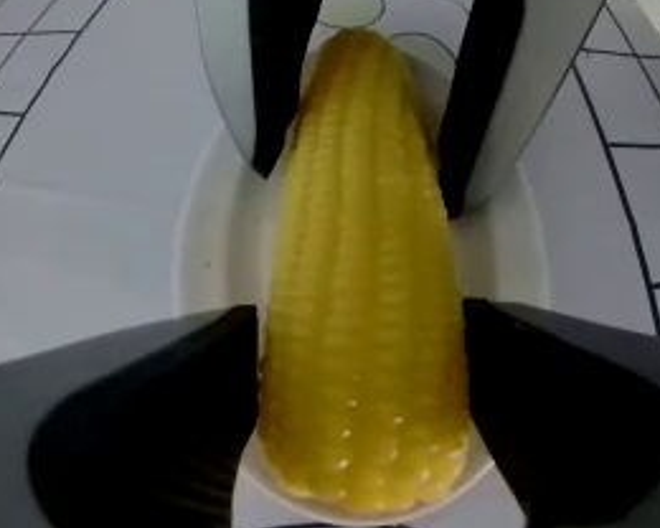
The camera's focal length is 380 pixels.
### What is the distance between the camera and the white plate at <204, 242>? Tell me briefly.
The camera is 5.1 inches from the white plate at <204, 242>.

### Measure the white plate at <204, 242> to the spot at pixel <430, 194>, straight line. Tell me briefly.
About 3.0 inches.

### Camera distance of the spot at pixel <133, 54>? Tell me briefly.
It's about 7.0 inches away.

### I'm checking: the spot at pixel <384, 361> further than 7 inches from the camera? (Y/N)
N.

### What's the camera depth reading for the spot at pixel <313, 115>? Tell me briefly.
Looks like 4.4 inches.

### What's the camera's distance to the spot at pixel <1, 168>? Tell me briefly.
Estimated at 6.2 inches.

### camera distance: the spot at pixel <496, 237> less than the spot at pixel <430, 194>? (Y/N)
N.

